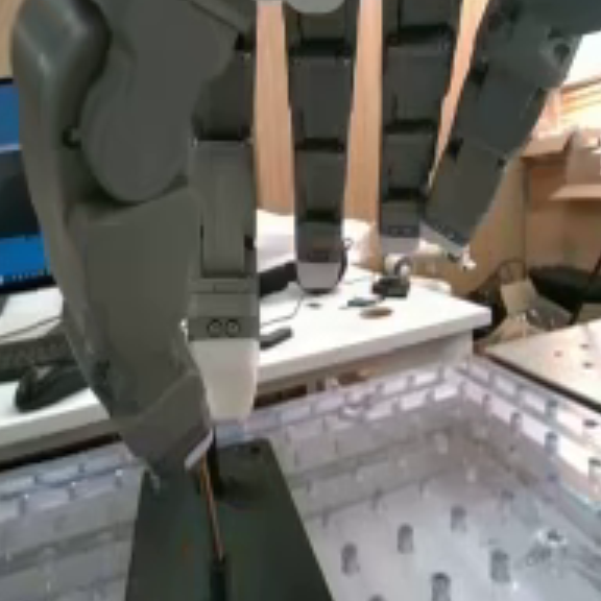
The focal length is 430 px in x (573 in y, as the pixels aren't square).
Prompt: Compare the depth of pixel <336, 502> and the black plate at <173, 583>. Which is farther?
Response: Pixel <336, 502> lies farther out.

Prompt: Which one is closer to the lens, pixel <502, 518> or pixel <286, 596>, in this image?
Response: Pixel <286, 596>.

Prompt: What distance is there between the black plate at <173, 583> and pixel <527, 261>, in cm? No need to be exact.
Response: 345 cm or so.

